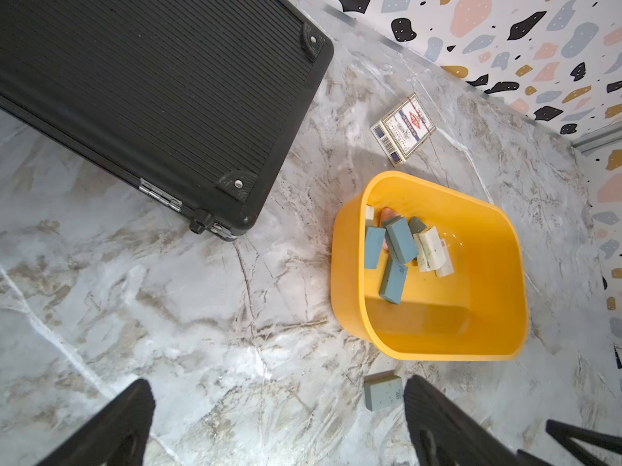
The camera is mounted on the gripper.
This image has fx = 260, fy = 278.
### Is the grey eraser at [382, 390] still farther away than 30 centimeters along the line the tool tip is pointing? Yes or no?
No

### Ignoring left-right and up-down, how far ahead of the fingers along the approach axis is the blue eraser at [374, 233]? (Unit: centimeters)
19.1 centimeters

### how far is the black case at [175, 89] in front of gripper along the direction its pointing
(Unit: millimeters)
152 millimeters

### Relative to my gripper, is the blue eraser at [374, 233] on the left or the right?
Right

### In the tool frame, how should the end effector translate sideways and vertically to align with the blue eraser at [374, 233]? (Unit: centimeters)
Right 10.2 centimeters, down 3.1 centimeters

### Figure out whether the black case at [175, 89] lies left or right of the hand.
Left

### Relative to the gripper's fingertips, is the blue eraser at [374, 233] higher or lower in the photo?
Higher

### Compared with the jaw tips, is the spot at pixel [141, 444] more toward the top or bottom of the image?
Bottom

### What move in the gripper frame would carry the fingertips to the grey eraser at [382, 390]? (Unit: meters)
Right 0.109 meters, down 0.168 meters, forward 0.118 meters

